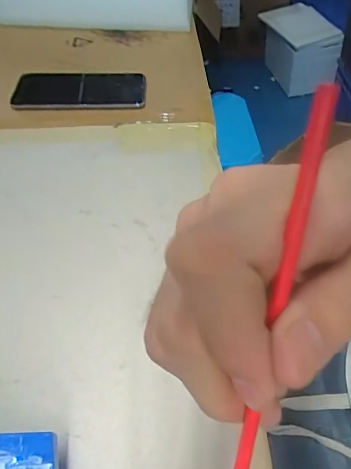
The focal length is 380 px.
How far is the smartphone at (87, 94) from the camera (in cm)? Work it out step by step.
Edge pixels: (13, 91), (146, 91)
Actual size across the view ≈ 16.7 cm
Size in pixels = 146 - 13 = 133 px
Distance = focal length * actual size / size in pixels = 380 * 16.7 / 133 = 47.7 cm
